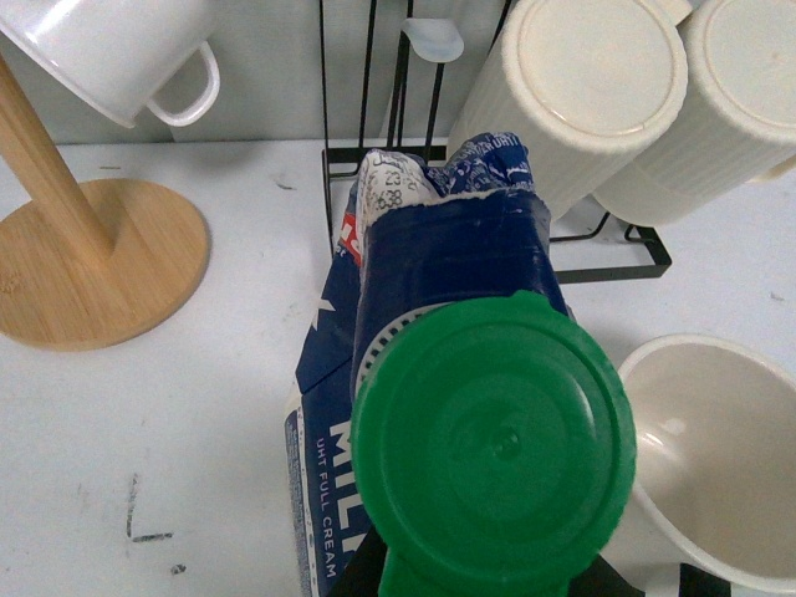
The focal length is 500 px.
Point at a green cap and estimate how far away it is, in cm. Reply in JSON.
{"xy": [493, 434], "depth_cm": 5.8}
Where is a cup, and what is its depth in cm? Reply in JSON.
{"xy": [115, 52], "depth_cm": 19.8}
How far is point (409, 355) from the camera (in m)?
0.058
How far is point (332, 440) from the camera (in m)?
0.125
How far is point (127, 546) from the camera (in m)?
0.215
